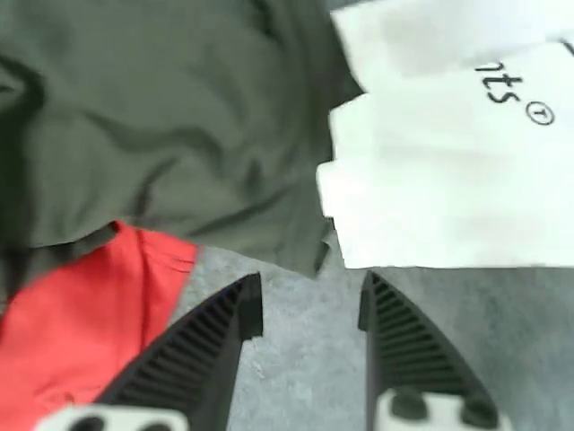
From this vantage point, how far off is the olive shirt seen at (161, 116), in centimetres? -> 20.1 cm.
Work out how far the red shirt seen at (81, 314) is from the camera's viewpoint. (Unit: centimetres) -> 19.7 cm.
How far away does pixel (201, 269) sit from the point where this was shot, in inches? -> 8.9 in.
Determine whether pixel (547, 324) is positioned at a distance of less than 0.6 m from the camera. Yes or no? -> Yes.
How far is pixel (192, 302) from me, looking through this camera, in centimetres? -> 23.1 cm.
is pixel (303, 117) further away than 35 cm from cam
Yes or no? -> No.
